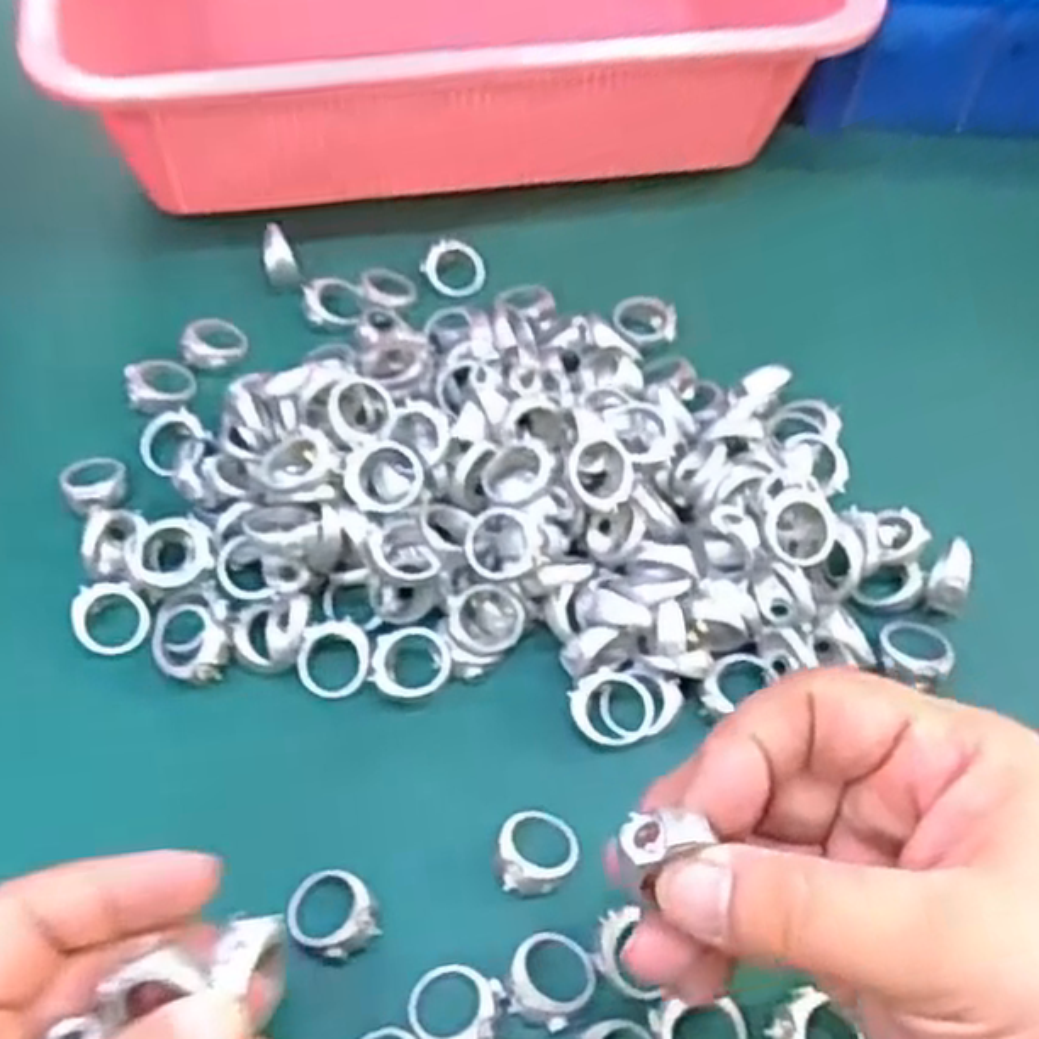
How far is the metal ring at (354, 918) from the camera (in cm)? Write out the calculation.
Endpoints: (285, 914), (378, 914)
Physical span ≈ 2.4 cm
Span in pixels = 378 - 285 = 93 px
Focal length ≈ 1180 px
Depth = focal length · physical span / span in pixels = 1180 · 2.4 / 93 = 30.5 cm
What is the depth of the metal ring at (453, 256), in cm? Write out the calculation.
Endpoints: (419, 268), (486, 268)
Physical span ≈ 2.5 cm
Span in pixels = 486 - 419 = 67 px
Depth = focal length · physical span / span in pixels = 1180 · 2.5 / 67 = 44.0 cm
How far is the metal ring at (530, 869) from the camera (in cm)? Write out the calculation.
Endpoints: (535, 809), (535, 895)
Physical span ≈ 2.3 cm
Span in pixels = 895 - 809 = 86 px
Depth = focal length · physical span / span in pixels = 1180 · 2.3 / 86 = 31.6 cm
